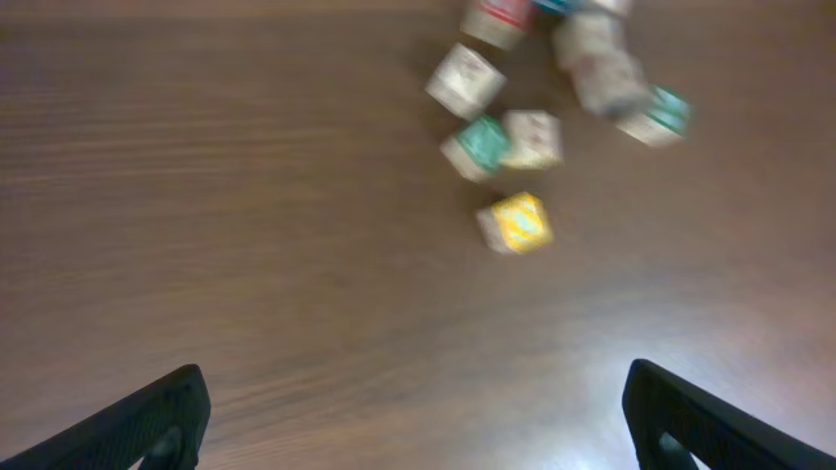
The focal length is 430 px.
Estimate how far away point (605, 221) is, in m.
0.34
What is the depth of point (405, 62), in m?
0.31
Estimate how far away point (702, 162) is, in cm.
36.1
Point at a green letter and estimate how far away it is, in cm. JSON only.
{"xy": [659, 116], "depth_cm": 31.8}
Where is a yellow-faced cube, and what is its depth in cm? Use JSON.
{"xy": [515, 223], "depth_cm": 28.5}
